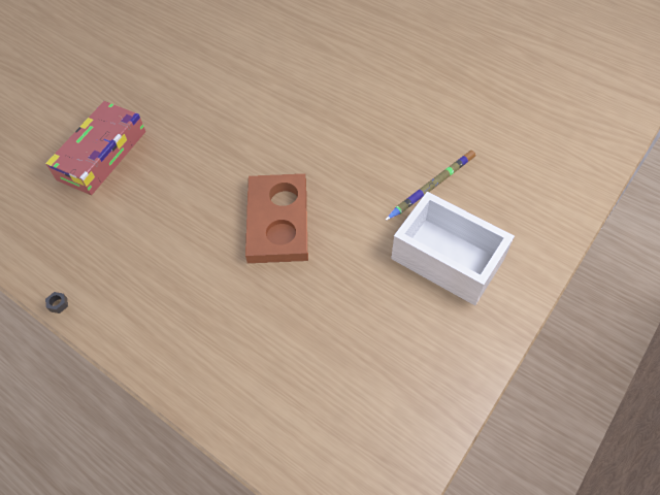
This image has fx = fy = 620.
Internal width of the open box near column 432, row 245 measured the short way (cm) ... 5.3
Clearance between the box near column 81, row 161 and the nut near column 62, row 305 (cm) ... 13.4
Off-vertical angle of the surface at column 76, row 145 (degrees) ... 90
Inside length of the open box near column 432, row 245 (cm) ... 8.8
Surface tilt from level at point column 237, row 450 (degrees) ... 0
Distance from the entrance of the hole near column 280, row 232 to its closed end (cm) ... 0.8
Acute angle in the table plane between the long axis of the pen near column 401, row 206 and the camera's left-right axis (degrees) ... 41
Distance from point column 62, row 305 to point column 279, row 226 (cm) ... 24.5
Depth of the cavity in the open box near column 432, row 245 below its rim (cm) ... 3.9
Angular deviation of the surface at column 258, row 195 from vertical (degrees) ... 90
